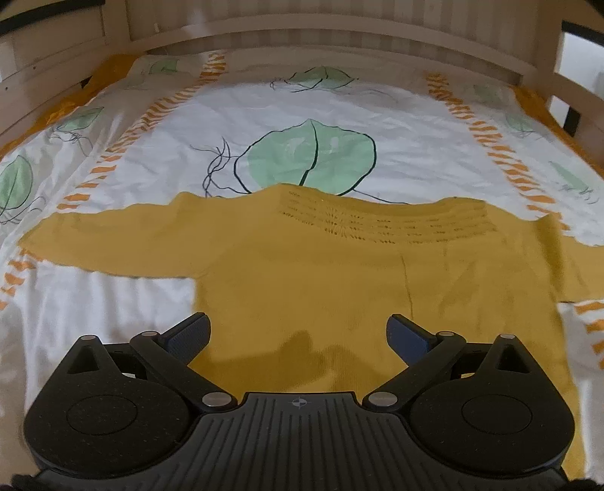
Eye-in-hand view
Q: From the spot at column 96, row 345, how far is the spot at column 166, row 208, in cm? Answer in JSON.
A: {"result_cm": 28.6}
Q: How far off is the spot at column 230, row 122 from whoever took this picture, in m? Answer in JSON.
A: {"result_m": 0.528}
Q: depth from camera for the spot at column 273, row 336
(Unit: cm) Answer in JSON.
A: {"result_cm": 21.8}
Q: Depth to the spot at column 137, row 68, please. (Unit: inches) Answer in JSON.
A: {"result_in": 30.3}
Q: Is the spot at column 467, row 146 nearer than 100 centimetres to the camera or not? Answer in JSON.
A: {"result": true}
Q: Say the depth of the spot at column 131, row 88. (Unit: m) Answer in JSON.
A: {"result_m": 0.617}
